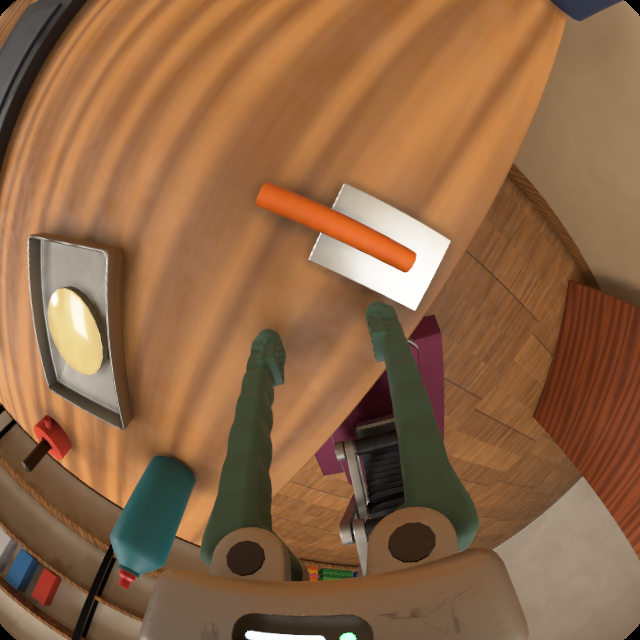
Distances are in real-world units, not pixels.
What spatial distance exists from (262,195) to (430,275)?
0.12 metres

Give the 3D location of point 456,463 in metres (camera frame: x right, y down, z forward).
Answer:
(0.822, 0.864, 1.295)

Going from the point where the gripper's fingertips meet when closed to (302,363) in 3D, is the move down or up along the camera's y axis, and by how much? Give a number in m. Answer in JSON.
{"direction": "down", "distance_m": 0.023}

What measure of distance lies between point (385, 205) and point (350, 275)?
0.05 meters

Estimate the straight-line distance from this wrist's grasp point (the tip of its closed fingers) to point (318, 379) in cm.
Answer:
4.7

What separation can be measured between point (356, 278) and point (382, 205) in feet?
0.16

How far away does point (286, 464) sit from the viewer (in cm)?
23.8

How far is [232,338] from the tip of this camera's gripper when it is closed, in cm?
7.0

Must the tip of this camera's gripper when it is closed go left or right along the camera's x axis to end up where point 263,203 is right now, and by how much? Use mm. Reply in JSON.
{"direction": "left", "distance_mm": 36}

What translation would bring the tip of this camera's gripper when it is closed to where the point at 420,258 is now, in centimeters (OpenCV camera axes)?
(6.2, -4.9, -1.2)

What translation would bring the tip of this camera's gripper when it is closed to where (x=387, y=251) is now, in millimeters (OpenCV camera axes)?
(38, -50, -20)

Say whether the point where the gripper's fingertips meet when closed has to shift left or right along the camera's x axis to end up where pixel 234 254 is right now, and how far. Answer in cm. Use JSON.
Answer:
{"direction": "left", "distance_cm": 6.1}

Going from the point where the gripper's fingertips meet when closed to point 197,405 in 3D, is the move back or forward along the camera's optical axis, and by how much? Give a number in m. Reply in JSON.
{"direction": "forward", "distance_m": 0.039}

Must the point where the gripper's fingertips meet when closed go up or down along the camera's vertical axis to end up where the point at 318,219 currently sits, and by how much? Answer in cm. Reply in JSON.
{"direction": "up", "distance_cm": 6.6}

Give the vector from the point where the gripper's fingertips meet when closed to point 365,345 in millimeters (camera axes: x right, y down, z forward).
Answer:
(30, 10, 19)

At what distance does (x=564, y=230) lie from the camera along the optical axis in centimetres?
75.0

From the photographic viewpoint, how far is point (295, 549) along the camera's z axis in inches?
66.84

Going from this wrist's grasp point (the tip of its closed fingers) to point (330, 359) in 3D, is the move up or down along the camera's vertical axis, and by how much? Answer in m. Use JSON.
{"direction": "down", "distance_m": 0.020}

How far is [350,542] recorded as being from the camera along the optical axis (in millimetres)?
376

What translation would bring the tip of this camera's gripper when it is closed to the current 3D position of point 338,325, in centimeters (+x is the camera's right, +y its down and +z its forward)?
(1.0, -0.5, 1.4)
